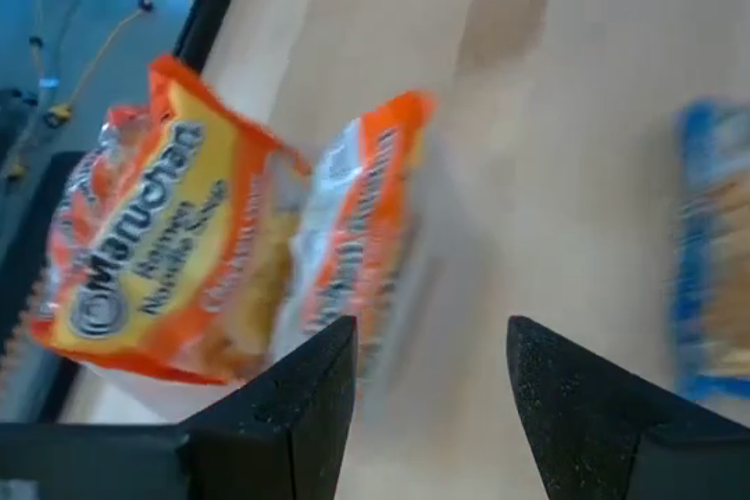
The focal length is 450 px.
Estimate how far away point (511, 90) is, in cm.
25.6
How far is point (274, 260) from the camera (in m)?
0.231
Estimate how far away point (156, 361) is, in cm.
20.0
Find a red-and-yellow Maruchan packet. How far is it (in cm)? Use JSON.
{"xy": [177, 222], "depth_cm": 19.3}
